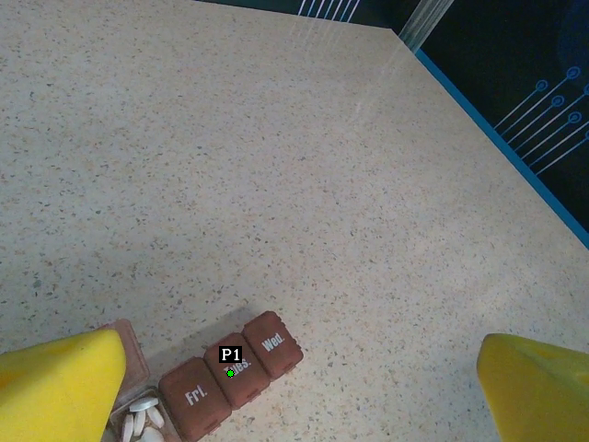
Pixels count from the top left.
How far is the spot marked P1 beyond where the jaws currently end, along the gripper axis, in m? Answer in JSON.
{"result_m": 0.079}
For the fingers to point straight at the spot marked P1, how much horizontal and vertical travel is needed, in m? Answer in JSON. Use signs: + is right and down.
{"right_m": -0.041, "down_m": 0.104}
